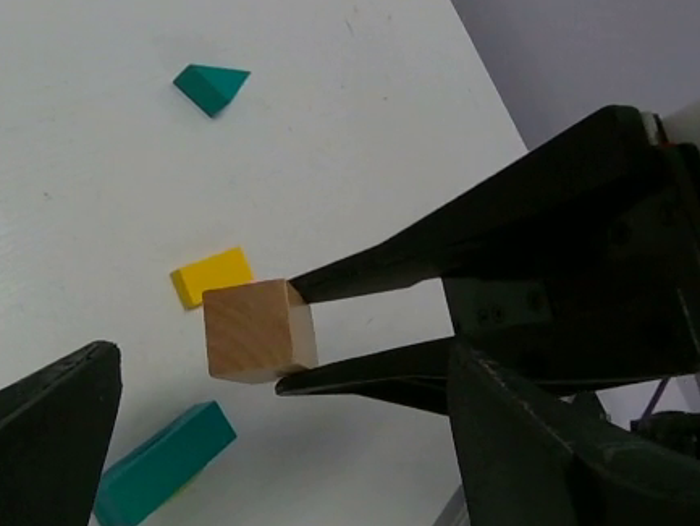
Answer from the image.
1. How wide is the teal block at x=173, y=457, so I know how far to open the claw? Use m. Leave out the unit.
0.029
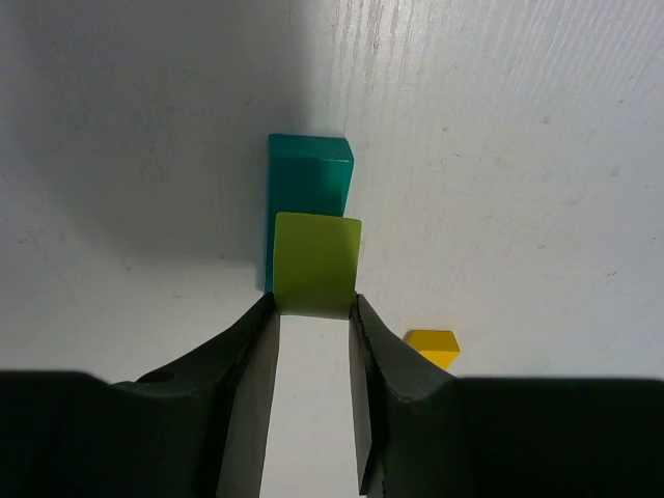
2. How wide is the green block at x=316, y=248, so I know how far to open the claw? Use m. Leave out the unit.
0.024
